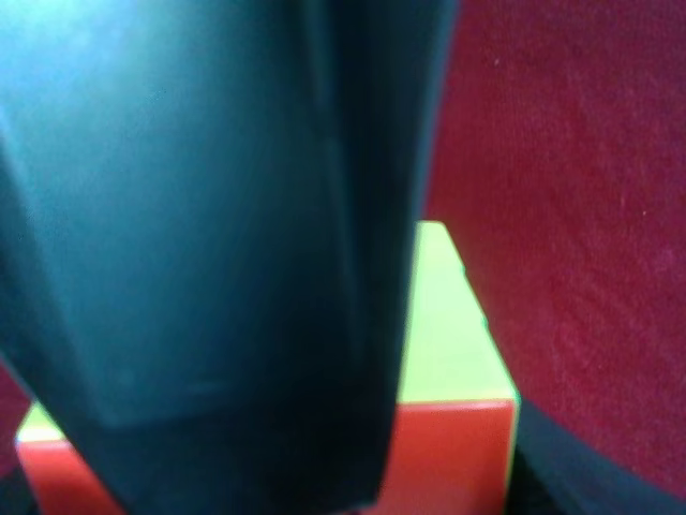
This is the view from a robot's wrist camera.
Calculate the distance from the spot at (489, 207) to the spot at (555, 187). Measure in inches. 1.3 inches.
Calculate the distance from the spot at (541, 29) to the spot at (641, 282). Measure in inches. 5.1 inches.
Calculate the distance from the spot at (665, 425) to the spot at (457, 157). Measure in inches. 5.9 inches.
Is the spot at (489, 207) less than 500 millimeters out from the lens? Yes.
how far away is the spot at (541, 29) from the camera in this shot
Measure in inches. 12.6 inches.
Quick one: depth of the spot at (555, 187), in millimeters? 301 millimeters.
